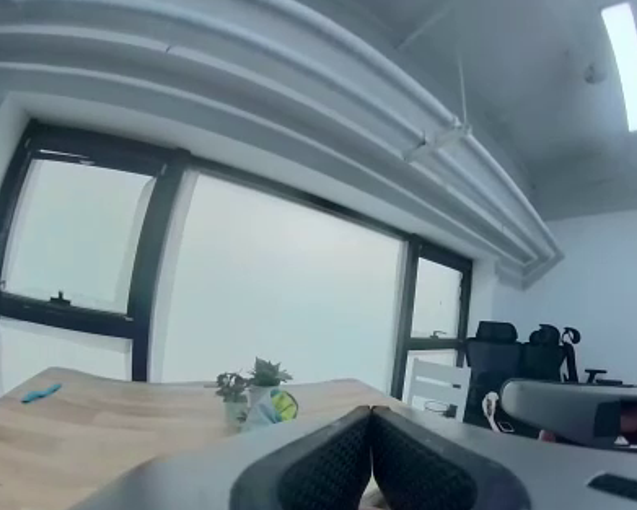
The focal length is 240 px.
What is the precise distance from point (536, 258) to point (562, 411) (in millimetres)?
3432

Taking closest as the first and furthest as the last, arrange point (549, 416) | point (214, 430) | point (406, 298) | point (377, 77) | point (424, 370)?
point (549, 416), point (214, 430), point (377, 77), point (424, 370), point (406, 298)

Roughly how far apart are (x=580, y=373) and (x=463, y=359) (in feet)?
4.73

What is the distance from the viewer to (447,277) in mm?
2112

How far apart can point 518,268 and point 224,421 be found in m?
3.28

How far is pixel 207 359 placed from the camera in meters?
1.23

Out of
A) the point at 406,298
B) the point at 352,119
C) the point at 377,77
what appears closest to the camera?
the point at 377,77

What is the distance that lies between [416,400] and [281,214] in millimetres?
1459

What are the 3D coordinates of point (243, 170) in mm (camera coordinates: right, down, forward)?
(-429, -482, 1389)

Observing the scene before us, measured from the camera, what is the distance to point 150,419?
54.3cm

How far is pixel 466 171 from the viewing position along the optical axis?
132.0cm

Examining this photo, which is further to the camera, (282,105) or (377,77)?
(282,105)

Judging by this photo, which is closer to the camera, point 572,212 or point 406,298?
point 406,298

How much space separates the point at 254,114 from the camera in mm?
1137

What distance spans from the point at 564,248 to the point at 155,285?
3.85 meters

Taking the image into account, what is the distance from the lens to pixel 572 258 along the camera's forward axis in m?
1.97

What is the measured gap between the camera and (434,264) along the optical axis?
2.04 m

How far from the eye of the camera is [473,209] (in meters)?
1.71

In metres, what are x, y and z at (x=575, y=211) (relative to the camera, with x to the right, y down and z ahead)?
(3.081, -0.679, 2.025)

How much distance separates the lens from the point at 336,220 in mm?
1696

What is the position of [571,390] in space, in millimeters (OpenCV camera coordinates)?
(133, 69, 75)

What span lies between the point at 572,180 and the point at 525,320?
197.0cm

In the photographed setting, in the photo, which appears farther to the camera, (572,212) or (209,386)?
(572,212)
